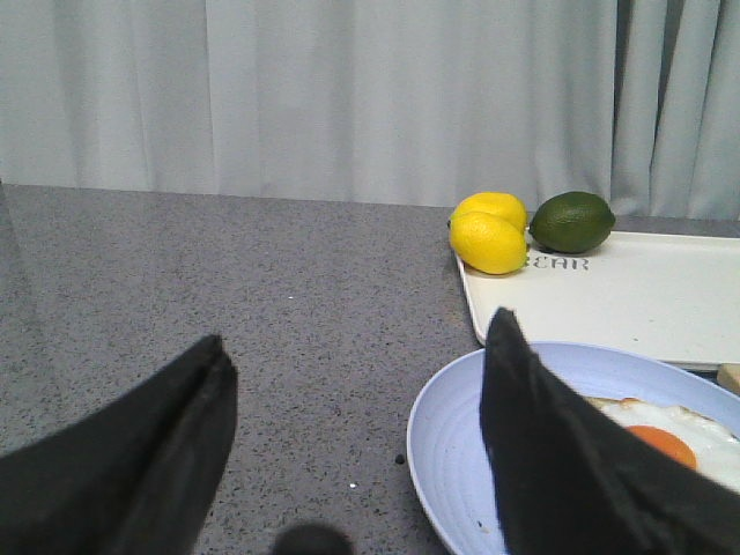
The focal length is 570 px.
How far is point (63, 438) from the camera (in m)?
0.07
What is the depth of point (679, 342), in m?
0.47
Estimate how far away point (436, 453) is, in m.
0.33
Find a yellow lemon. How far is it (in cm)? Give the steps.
Location: (483, 239)
Edges: (450, 242), (525, 242)
Span in the image = 525 - 450 = 75 px
Real span ≈ 7.2 cm
Depth = focal length · real span / span in the image = 570 · 7.2 / 75 = 54.7 cm
